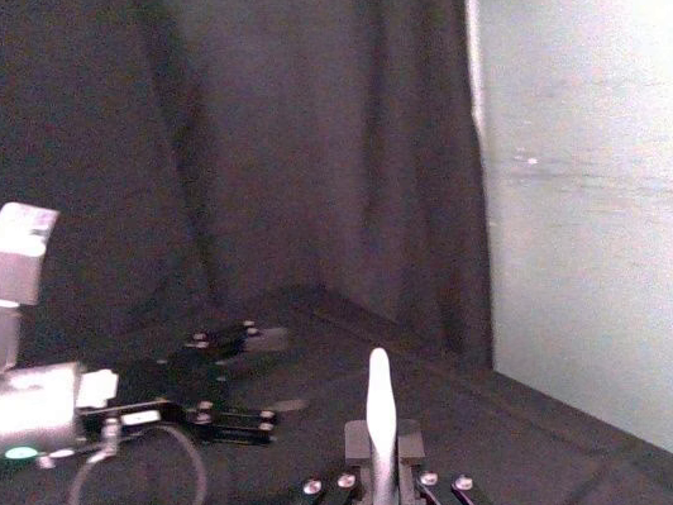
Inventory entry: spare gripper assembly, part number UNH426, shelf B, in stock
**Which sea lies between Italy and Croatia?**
The Adriatic Sea

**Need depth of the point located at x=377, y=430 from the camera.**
0.143 m

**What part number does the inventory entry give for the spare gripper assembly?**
The part number given is UNH426.

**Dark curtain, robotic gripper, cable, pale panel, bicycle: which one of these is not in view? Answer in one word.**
Bicycle

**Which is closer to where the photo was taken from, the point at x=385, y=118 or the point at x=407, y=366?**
the point at x=407, y=366

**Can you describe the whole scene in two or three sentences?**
A dark workspace is covered and backed with black cloth, with a pale, smooth panel standing on the right. Part of another robot arm with a black gripper and a cable reaches in from the left. At the bottom, a slim white object points upward at the camera's own gripper.

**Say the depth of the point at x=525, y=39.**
0.715 m

